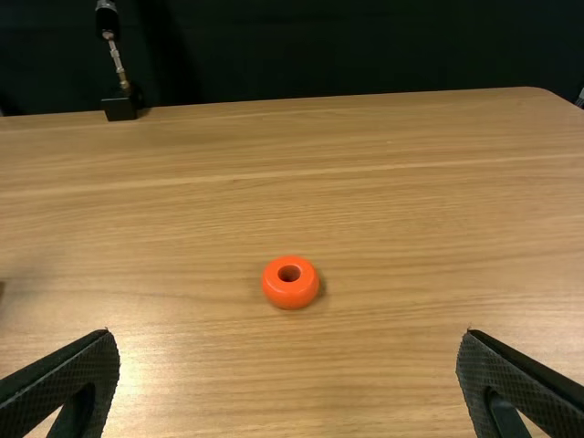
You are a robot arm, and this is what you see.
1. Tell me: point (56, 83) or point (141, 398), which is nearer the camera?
point (141, 398)
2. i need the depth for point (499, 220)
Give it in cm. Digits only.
34
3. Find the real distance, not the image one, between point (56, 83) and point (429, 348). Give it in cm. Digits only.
80
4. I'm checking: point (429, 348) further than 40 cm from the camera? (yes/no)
no
